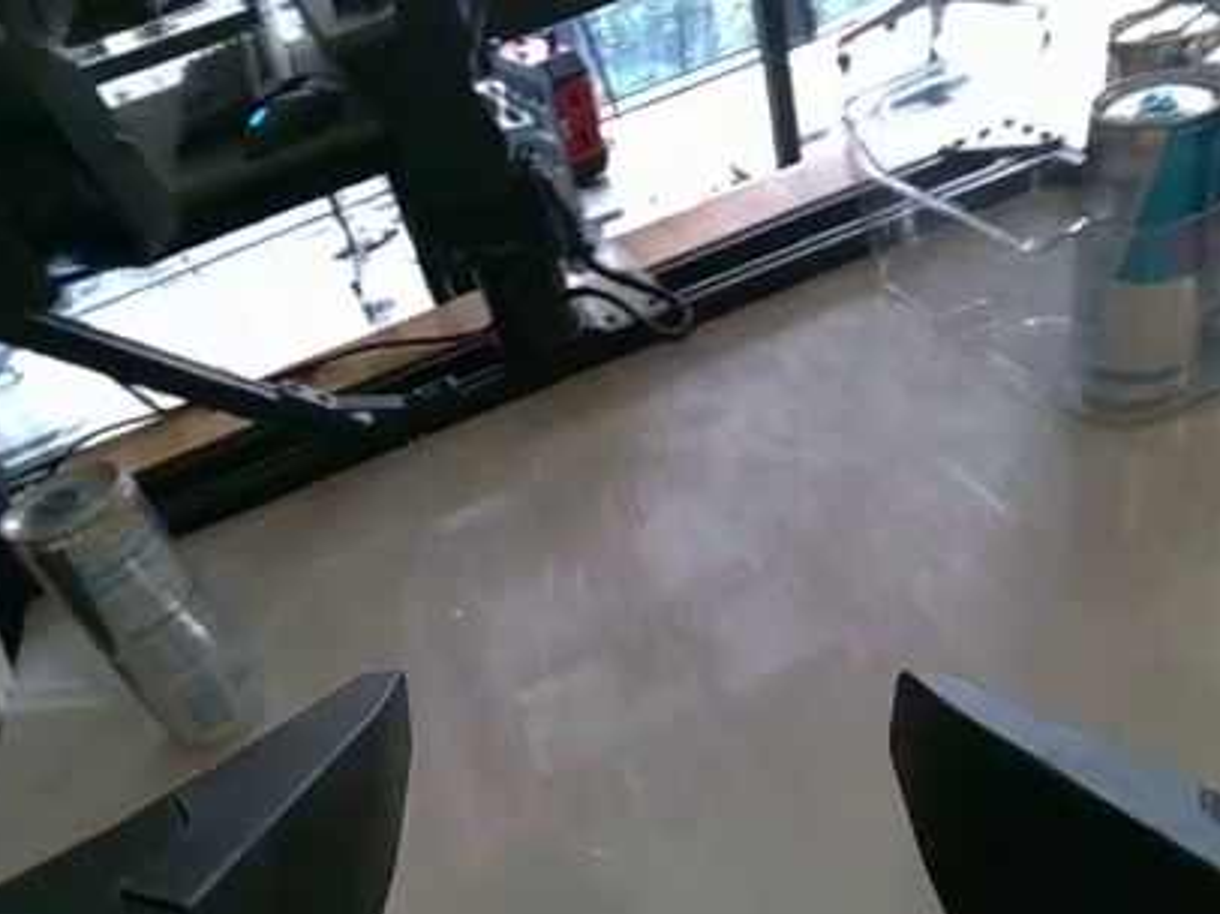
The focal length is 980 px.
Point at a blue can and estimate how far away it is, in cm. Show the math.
Pixel: (1164, 106)
Opposite edges: (1121, 411), (1167, 71)
Apparent span = sqrt((1167 - 1121)^2 + (411 - 71)^2) = 343 px
Real span ≈ 14.7 cm
Depth = focal length * real span / apparent span = 980 * 14.7 / 343 = 42.0 cm
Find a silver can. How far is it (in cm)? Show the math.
Pixel: (82, 527)
Opposite edges: (98, 642), (189, 568)
Apparent span = sqrt((189 - 98)^2 + (642 - 568)^2) = 117 px
Real span ≈ 4.8 cm
Depth = focal length * real span / apparent span = 980 * 4.8 / 117 = 40.2 cm
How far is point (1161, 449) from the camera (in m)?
0.446
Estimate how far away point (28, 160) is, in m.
0.219
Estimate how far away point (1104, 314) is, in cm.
44.0
